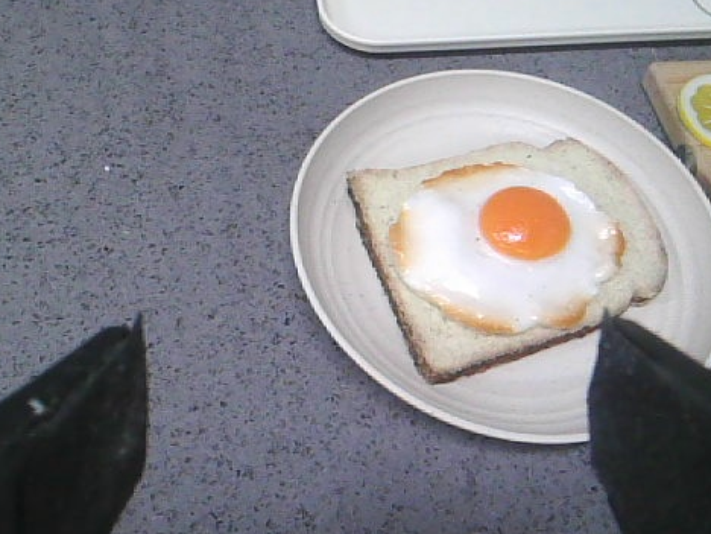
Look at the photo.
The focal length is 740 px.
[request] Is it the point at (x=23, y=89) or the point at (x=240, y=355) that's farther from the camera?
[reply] the point at (x=23, y=89)
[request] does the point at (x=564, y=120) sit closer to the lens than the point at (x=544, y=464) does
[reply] nope
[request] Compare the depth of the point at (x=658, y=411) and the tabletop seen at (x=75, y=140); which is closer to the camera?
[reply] the point at (x=658, y=411)
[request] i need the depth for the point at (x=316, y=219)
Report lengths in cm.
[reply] approx. 34.9 centimeters
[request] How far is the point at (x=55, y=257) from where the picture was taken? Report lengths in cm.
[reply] approx. 33.9 centimeters
